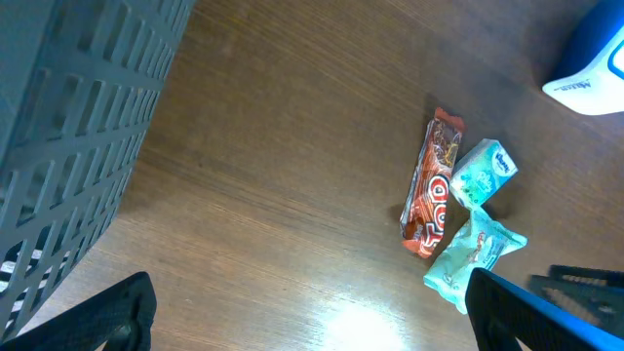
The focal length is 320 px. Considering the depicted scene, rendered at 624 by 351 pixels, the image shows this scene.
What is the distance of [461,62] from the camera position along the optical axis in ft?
1.233

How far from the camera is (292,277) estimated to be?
387mm

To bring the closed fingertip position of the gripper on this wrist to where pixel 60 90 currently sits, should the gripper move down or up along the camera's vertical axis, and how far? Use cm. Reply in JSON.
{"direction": "up", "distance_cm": 6.6}

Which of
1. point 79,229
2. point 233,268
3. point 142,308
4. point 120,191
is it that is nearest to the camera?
point 142,308

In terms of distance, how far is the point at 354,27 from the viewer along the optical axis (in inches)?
13.66

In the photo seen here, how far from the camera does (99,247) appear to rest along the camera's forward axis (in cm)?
34.1

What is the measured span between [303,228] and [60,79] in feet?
0.961

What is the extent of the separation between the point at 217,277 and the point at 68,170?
0.818 feet

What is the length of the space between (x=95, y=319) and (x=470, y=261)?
0.412 meters

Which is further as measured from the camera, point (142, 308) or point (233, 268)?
point (233, 268)

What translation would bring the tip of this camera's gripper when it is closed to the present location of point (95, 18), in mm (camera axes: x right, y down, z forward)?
(-83, -94, 25)

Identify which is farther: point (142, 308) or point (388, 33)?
point (388, 33)

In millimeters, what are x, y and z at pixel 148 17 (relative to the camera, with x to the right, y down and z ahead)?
(-94, -91, 179)

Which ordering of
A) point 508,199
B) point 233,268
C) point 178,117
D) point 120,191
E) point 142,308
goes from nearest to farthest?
point 142,308 → point 120,191 → point 178,117 → point 233,268 → point 508,199

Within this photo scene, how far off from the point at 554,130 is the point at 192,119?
0.454 m

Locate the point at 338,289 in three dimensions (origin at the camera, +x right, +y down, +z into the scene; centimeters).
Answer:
(3.2, 14.3, 40.1)

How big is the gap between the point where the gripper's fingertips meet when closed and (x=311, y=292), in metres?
0.320

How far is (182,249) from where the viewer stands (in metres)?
0.357

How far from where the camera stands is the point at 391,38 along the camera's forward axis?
0.356m

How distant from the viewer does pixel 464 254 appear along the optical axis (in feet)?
1.312

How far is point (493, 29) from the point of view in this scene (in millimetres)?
375

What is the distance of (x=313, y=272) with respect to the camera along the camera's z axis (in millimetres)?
391

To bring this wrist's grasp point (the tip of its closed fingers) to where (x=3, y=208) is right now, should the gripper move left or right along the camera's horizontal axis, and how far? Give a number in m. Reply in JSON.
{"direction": "left", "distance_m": 0.109}

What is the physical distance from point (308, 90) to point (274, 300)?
255 millimetres

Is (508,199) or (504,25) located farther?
(508,199)

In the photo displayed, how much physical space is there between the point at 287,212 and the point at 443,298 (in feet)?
0.826

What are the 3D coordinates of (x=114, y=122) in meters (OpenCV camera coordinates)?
(-0.121, -0.033, 0.191)
